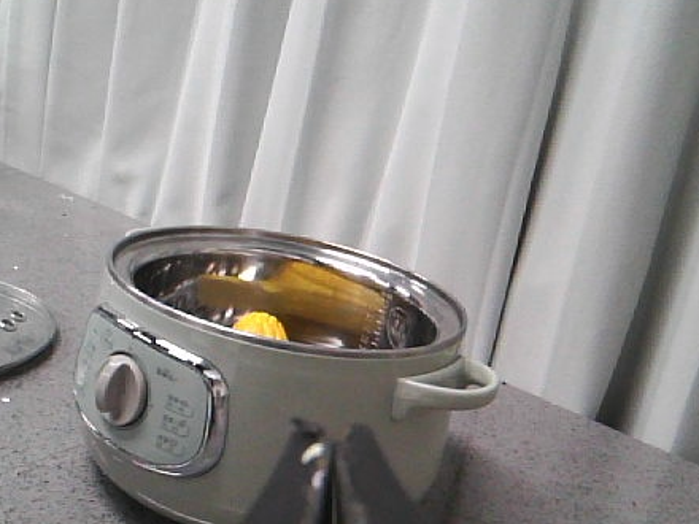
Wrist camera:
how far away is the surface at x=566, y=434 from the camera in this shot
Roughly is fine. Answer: The camera is 27 in from the surface at x=566, y=434.
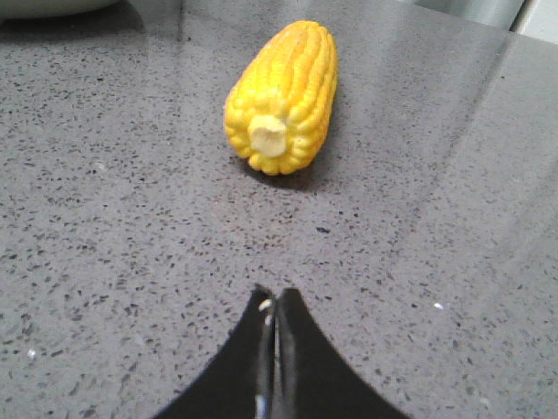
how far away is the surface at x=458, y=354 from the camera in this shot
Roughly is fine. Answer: The camera is 7 in from the surface at x=458, y=354.
